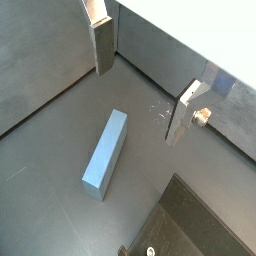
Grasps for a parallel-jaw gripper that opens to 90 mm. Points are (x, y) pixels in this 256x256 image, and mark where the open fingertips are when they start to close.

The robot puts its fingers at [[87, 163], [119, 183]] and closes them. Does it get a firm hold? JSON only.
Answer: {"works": true}

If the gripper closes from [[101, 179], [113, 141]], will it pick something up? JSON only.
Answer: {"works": false, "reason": "too_narrow"}

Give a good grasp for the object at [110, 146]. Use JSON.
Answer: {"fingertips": [[89, 151], [130, 158]]}

